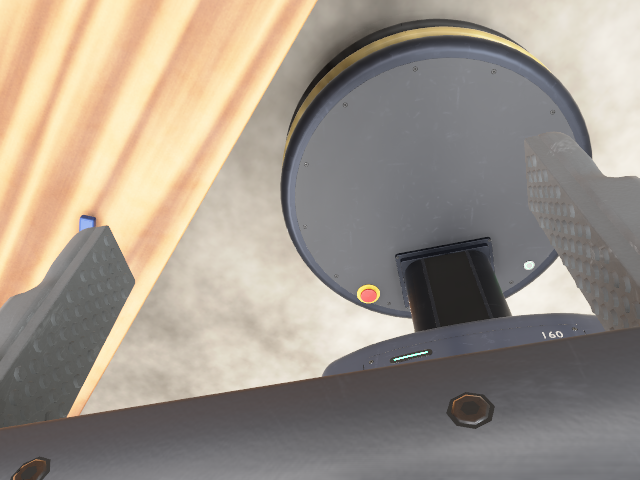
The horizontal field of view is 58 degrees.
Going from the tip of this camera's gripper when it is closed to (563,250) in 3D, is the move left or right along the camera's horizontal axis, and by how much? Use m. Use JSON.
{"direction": "right", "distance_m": 0.055}

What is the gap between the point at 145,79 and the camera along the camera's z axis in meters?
0.481

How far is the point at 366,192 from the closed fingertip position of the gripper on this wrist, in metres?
0.931

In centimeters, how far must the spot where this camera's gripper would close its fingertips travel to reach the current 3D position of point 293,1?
34.2

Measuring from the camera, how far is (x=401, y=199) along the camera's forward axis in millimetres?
1085

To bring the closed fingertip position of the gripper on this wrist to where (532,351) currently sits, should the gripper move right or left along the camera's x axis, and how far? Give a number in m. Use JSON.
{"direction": "right", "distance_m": 0.025}

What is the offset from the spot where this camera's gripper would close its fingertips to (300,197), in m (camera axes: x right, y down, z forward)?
(-0.035, -0.073, 0.932)

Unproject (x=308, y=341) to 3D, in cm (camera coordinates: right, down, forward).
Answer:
(-3.2, 28.1, 160.2)

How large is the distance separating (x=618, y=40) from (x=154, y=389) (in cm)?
148.4

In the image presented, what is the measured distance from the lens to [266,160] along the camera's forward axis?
132.6 centimetres

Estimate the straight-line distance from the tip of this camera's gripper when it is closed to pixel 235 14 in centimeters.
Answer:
34.9

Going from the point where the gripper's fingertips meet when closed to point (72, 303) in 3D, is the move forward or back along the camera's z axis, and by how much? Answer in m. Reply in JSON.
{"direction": "back", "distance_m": 0.021}

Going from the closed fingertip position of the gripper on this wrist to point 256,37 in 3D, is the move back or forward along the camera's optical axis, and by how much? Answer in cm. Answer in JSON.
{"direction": "forward", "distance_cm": 30.6}

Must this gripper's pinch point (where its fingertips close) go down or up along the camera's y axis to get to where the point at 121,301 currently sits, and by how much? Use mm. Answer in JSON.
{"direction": "down", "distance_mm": 23}

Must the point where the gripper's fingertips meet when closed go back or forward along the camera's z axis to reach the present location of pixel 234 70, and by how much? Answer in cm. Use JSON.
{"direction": "forward", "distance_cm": 32.0}

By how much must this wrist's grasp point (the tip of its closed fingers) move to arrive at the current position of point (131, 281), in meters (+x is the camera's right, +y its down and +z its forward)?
(-0.052, 0.019, 0.009)

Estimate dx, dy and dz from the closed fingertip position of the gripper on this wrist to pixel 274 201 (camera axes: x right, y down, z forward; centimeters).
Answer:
(-10.7, -8.5, 122.4)

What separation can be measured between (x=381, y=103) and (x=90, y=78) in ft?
1.963

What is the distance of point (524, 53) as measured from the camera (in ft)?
3.356

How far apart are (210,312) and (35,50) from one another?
114.2 cm
